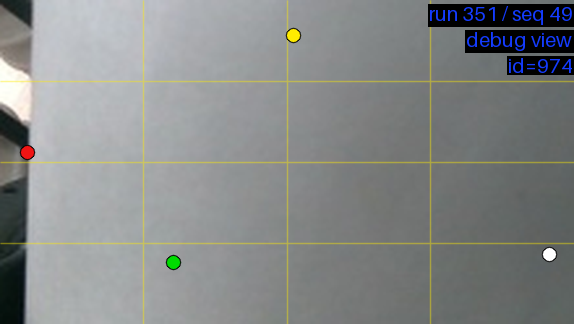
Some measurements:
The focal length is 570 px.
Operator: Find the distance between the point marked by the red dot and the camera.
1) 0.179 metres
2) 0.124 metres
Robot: 1) 0.179 metres
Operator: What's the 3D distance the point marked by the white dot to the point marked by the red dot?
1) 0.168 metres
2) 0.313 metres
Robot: 1) 0.168 metres
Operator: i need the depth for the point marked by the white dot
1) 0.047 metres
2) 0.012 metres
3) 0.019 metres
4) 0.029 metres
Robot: 1) 0.047 metres
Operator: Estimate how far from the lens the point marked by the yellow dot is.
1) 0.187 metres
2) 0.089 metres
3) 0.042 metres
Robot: 3) 0.042 metres
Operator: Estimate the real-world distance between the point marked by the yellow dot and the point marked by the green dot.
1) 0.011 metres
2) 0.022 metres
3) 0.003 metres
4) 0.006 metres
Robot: 2) 0.022 metres
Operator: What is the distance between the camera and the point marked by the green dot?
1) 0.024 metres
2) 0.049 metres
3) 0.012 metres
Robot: 2) 0.049 metres
